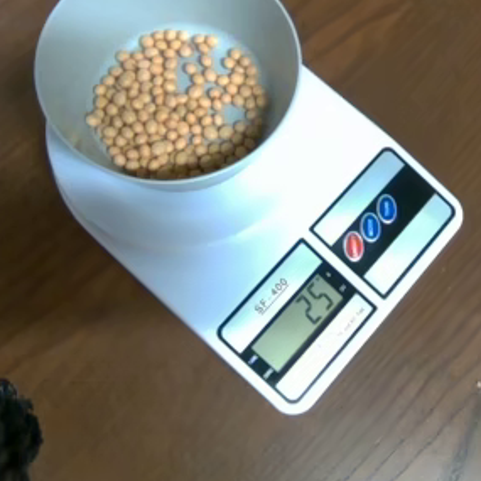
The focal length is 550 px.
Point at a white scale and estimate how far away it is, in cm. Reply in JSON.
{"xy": [291, 250], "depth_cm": 29.2}
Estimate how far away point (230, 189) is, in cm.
26.0
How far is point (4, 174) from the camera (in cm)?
31.5
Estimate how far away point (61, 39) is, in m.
0.257
